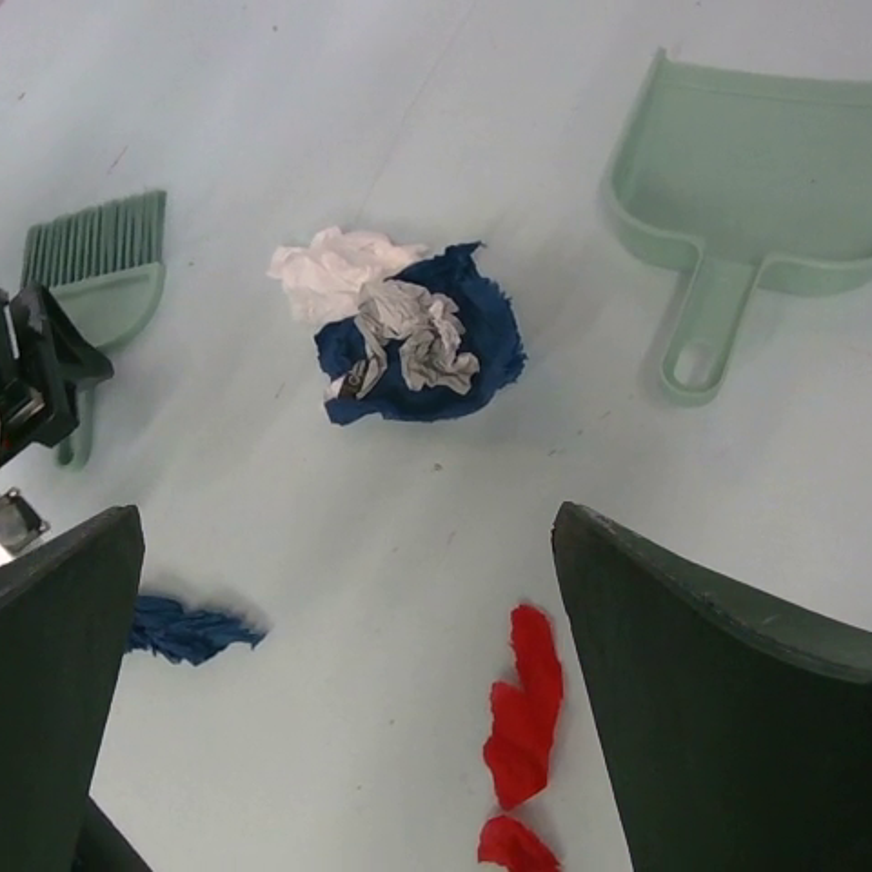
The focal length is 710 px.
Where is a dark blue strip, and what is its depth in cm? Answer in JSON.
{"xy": [191, 629], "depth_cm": 36.7}
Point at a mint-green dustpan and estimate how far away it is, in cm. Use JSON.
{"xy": [771, 173], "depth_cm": 34.9}
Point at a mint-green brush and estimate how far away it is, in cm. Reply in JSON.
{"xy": [97, 271], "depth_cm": 48.2}
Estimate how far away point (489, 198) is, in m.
0.398
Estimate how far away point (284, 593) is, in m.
0.370
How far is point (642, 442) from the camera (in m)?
0.332
